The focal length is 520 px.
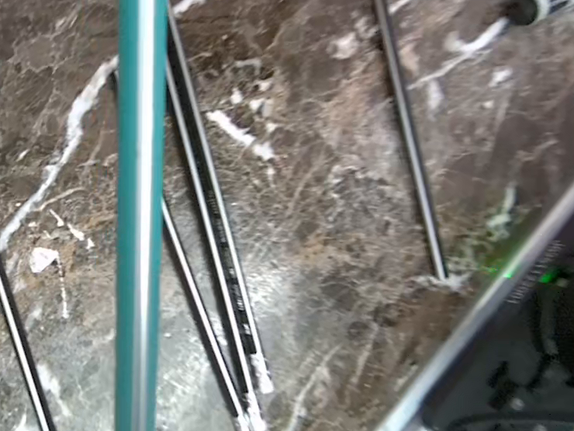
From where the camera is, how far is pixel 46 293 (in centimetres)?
22.9

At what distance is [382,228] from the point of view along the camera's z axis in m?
0.30

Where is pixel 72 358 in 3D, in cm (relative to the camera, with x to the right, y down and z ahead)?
(-10.2, 6.5, 23.4)

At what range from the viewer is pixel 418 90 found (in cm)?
31.2

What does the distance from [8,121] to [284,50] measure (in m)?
0.14

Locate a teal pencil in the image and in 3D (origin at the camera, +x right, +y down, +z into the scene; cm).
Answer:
(140, 106), at (-2.1, -1.5, 7.2)

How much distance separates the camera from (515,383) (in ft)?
1.06

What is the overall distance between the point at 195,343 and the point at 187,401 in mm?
27

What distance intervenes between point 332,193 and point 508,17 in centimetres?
13.7

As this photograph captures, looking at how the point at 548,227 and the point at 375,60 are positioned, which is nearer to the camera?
the point at 375,60

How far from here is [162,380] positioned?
25.3cm

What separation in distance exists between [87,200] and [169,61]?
0.08m

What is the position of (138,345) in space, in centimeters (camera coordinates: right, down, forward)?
(-2.3, 1.9, 7.8)

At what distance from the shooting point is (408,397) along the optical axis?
31.1cm

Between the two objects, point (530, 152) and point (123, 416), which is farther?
point (530, 152)

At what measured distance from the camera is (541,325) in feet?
1.07

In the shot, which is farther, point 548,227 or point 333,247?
point 548,227

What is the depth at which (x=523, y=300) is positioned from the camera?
1.084 feet
